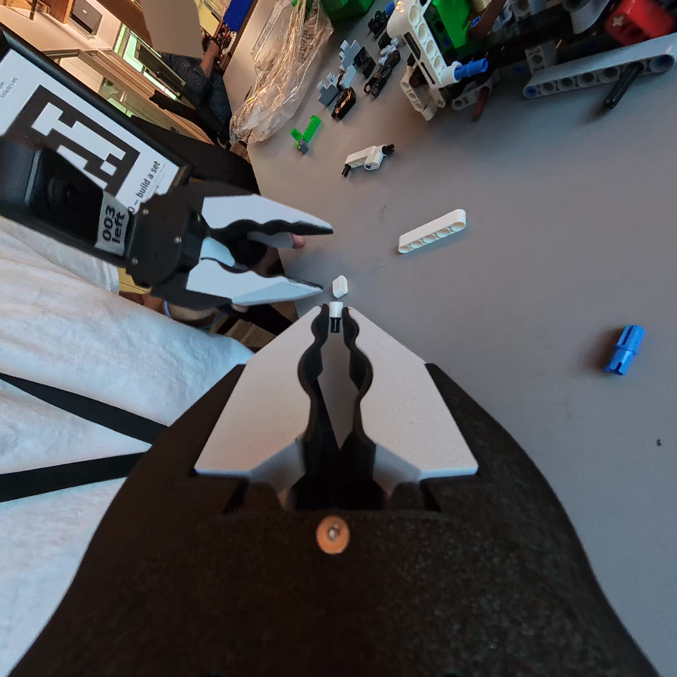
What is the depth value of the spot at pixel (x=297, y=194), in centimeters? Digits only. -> 32.7
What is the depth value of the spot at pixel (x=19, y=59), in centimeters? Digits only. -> 46.3
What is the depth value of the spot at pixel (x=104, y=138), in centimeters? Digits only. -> 53.7
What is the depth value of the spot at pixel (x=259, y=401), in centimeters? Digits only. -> 8.2
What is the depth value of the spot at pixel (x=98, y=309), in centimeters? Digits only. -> 24.8
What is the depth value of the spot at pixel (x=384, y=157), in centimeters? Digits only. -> 22.3
